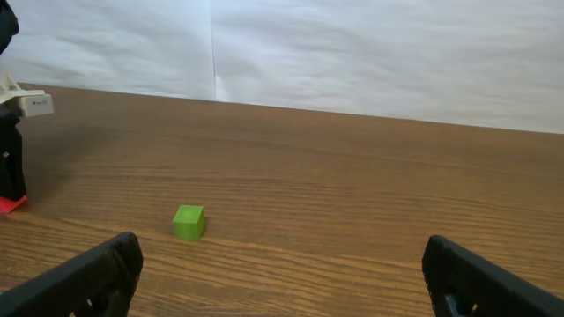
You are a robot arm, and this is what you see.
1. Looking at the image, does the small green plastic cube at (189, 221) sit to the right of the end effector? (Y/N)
N
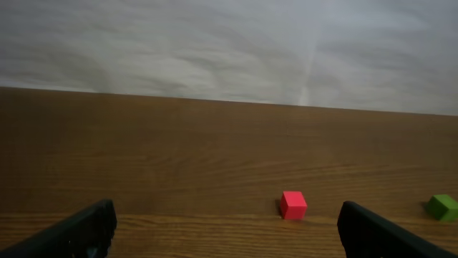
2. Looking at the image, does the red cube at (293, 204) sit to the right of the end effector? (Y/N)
Y
